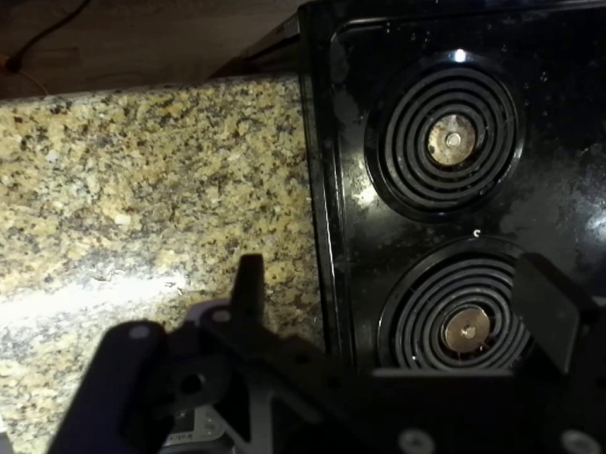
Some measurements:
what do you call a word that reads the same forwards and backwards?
It's called a palindrome, like "level".
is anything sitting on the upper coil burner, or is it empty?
Empty, nothing on it
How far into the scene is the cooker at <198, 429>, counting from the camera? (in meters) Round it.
about 0.45 m
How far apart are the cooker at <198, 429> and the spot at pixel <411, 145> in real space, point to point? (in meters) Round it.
about 0.35 m
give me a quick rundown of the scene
Looking down at a kitchen surface, with a speckled tan and brown stone countertop on the left and a black coil-burner stove on the right. Dark gripper parts cover much of the bottom of the frame, and a bright light reflects off the counter.
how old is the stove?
Can't tell its age from a photo.
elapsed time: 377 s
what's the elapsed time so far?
377 s
